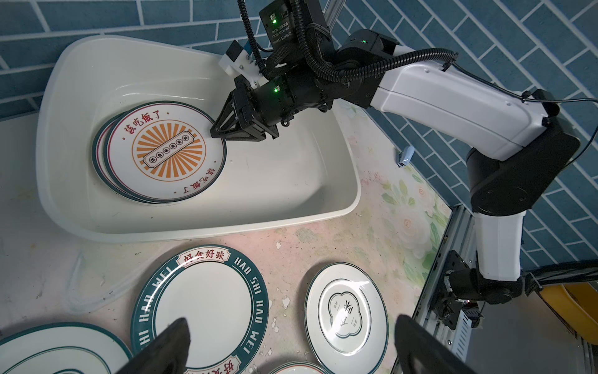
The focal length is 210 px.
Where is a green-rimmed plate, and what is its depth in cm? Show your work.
Location: (208, 286)
Edges: (144, 286), (265, 331)
Size in pixels = √((265 − 144)² + (331 − 286)²) = 129 px
True size ≈ 18.1 cm
Depth = focal length × true size ÷ size in pixels = 210 × 18.1 ÷ 129 = 29.5 cm
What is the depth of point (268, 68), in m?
0.281
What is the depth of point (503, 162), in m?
0.249
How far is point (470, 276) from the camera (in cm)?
47.6
